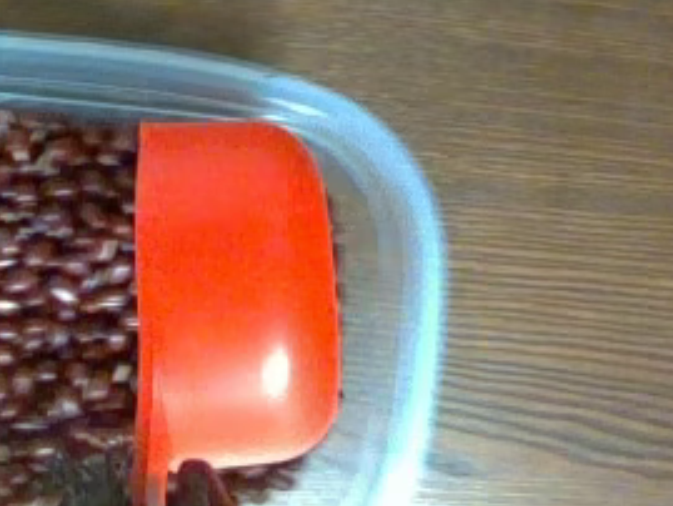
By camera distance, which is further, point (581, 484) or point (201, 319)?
point (581, 484)

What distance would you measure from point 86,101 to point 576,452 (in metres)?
0.199

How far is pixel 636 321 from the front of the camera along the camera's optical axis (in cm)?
28.6

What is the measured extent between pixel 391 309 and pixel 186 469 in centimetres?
10.1

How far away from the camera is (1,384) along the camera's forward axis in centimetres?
17.4

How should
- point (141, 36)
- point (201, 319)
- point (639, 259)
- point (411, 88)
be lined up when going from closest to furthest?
point (201, 319) < point (141, 36) < point (411, 88) < point (639, 259)

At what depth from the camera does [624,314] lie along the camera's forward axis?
0.934ft

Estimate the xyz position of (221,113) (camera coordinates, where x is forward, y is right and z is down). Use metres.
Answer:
(0.170, -0.024, -0.029)

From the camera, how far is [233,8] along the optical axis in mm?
233

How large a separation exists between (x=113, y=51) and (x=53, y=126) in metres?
0.025

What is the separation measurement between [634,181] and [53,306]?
191 millimetres

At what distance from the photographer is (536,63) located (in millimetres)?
266

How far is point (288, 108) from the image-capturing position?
0.553 feet

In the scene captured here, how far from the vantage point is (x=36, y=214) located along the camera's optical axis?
0.562ft

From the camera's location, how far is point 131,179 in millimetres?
175

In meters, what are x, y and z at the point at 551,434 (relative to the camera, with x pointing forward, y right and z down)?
(0.281, 0.066, 0.057)

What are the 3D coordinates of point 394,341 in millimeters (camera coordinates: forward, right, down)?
(184, 11, 19)

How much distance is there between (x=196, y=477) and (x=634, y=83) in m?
0.232

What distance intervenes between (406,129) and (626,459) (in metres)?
0.130

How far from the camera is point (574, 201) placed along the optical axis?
0.275m

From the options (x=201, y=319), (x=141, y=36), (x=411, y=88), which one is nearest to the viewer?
(x=201, y=319)

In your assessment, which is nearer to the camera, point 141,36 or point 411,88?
point 141,36
